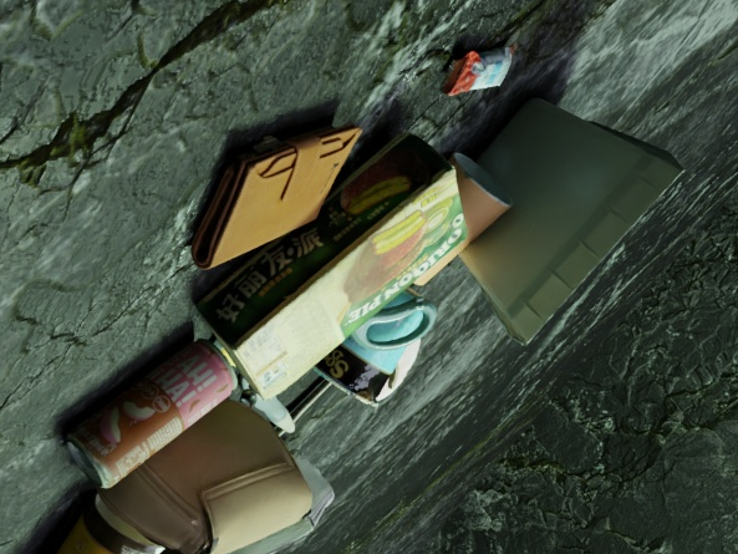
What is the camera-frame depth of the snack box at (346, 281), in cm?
98.3
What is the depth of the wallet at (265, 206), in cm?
86.6
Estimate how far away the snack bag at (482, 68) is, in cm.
99.3
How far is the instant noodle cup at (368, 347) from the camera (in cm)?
118.3
